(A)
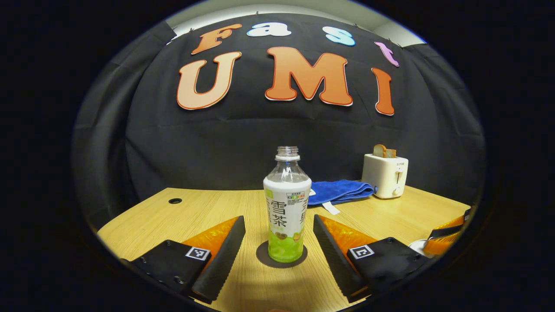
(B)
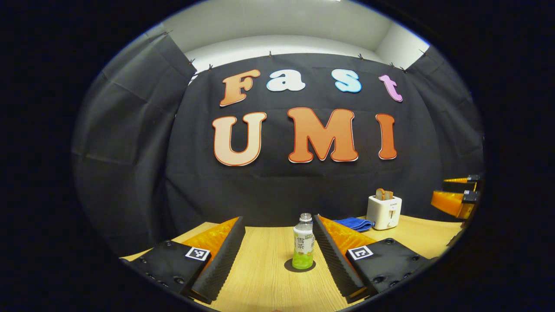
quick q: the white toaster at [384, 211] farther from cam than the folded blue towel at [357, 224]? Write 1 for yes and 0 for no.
0

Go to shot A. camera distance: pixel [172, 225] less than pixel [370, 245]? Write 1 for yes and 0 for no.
0

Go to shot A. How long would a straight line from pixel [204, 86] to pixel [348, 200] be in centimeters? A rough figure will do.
70 centimeters.

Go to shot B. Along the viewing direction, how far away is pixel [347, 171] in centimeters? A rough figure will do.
61 centimeters.

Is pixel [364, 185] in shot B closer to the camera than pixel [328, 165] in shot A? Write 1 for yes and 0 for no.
0

